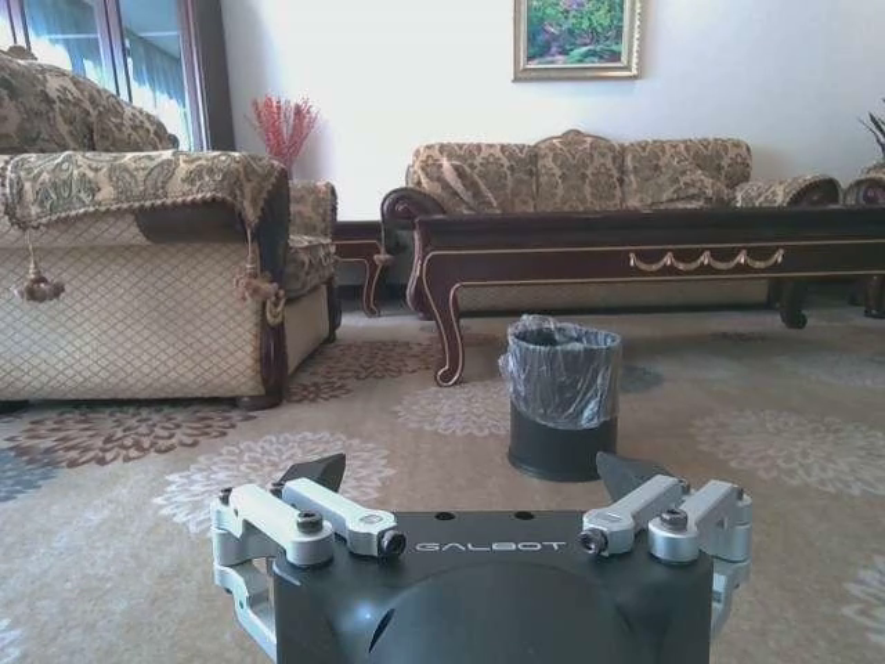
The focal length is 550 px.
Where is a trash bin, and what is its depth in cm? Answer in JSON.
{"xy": [560, 367], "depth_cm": 98.5}
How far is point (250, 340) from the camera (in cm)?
140.0
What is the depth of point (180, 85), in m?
3.053
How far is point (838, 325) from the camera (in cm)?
234.6
